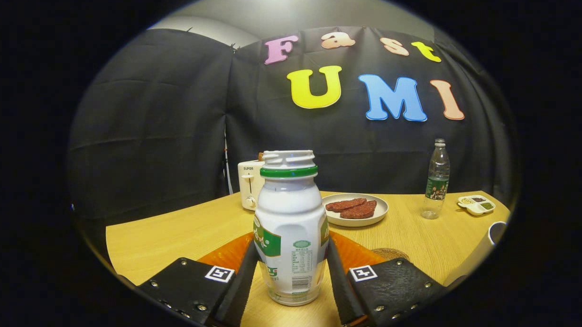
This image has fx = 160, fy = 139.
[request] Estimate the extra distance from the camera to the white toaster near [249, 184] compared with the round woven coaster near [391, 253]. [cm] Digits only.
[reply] 21.4
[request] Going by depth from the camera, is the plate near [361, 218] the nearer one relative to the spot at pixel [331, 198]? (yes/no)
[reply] yes
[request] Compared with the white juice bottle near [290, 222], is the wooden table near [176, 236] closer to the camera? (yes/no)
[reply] no
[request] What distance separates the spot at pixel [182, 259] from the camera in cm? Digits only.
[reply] 5.9
